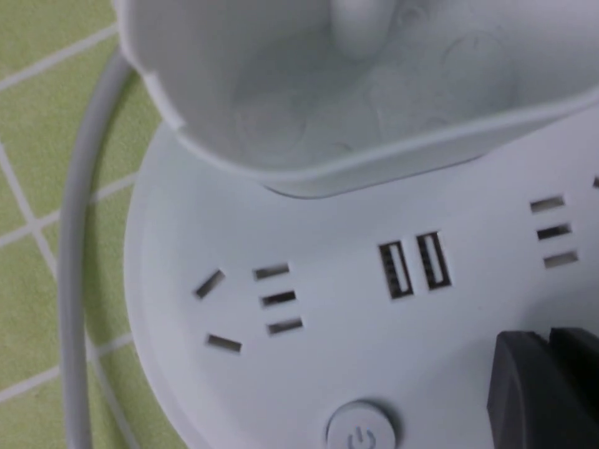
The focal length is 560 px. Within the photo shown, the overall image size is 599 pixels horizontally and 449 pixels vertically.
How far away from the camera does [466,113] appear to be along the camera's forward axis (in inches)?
4.98

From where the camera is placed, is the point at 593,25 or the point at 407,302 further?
the point at 407,302

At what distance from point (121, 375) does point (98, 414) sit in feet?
0.041

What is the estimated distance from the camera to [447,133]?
70mm

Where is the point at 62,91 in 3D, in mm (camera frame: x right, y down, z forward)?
(-65, -36, 159)

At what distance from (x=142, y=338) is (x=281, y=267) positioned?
0.120ft

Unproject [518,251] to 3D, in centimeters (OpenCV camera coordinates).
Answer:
(4.9, 0.6, 12.3)

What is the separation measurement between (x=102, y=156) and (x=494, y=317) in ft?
0.361

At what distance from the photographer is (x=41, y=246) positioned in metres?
0.160

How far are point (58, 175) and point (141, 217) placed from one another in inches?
1.72

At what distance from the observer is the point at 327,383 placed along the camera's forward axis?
12.6 centimetres

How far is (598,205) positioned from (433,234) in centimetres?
3.7

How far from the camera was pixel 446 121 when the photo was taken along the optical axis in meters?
0.127

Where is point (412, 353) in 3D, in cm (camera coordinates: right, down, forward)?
(2.5, 2.9, 12.4)

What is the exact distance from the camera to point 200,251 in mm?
127

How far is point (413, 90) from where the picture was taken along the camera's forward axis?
12.8cm

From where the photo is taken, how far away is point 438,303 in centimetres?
12.4

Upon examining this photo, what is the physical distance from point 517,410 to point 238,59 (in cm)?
8.9

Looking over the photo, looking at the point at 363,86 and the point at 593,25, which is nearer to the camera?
the point at 593,25

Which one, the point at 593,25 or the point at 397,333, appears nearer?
the point at 593,25

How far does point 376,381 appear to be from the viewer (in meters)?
0.125
